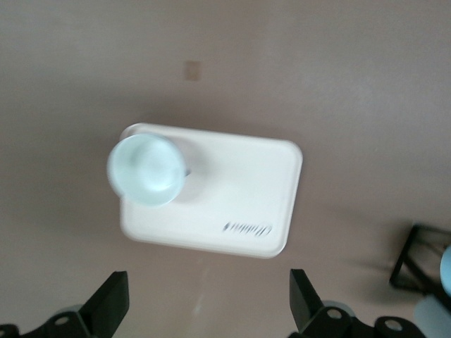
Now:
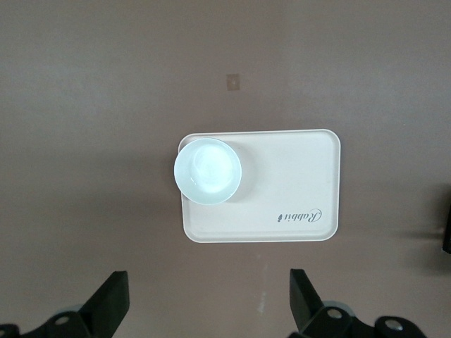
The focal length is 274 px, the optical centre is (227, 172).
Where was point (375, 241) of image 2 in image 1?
[322, 265]
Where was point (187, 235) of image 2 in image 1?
[124, 231]
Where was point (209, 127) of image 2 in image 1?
[160, 118]
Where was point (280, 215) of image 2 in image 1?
[227, 224]
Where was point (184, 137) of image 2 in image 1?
[129, 126]
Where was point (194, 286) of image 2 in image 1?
[129, 279]
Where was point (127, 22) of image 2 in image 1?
out of view
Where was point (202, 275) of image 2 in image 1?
[139, 270]
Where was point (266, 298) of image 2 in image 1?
[202, 301]
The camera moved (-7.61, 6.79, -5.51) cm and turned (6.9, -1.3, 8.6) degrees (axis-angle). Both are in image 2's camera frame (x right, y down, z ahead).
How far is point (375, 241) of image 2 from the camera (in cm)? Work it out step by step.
In image 1: (322, 265)
Lens distortion: small
Corrected for the turn = (322, 265) rotated by (-6.9, 1.3, -8.6) degrees = (350, 287)
Parallax in y = 287 − 241 = 46 px
Pixels from centre = 287 − 172 = 115 px
Depth = (focal length × move down − pixels from centre × move ahead) / parallax = (274 × 6.79 − 115 × (-5.51)) / 46 = (1860.46 − (-633.65)) / 46 = 2494.11 / 46 = 54.2 cm
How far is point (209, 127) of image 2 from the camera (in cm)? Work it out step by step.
In image 1: (160, 118)
Lens distortion: small
Corrected for the turn = (160, 118) rotated by (-6.9, 1.3, -8.6) degrees = (163, 162)
Parallax in x = 163 − 209 = -46 px
Pixels from centre = 163 − 227 = -64 px
Depth = (focal length × move right − pixels from centre × move ahead) / parallax = (274 × (-7.61) − (-64) × (-5.51)) / (-46) = (-2085.14 − 352.64) / (-46) = -2437.78 / (-46) = 53.0 cm
